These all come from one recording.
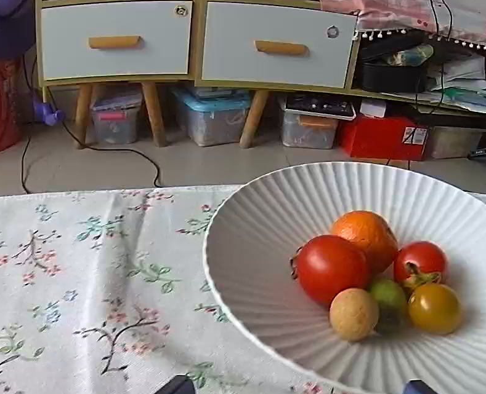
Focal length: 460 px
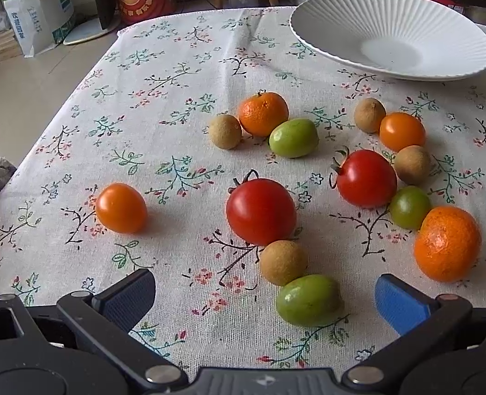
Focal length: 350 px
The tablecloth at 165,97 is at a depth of 318 millimetres.
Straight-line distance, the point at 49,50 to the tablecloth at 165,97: 1392 millimetres.
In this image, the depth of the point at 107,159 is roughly 270 millimetres.
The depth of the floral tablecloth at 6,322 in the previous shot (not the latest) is 241 millimetres.
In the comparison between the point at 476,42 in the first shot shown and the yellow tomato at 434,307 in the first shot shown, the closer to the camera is the yellow tomato at 434,307 in the first shot shown.
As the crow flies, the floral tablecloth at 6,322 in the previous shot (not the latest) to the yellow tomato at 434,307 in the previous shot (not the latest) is 246 millimetres.
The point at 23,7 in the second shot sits 1073 millimetres from the camera.
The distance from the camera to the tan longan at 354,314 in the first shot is 214 millimetres.
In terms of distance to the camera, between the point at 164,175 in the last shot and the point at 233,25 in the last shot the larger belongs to the point at 233,25 in the last shot.
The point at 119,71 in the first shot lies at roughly 1062 millimetres from the camera.
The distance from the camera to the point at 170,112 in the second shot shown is 301 millimetres.
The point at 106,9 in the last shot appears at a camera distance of 1160 millimetres.
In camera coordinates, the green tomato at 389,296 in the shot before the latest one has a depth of 233 millimetres.
